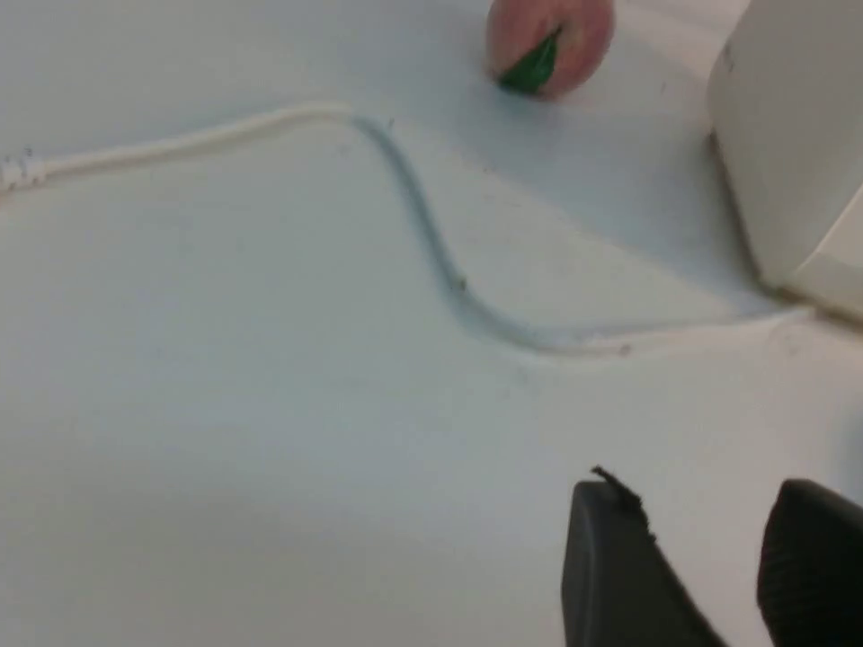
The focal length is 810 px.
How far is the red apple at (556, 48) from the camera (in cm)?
48.6
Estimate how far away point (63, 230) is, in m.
0.298
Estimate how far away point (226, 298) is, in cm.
30.0
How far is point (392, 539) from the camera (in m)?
0.252
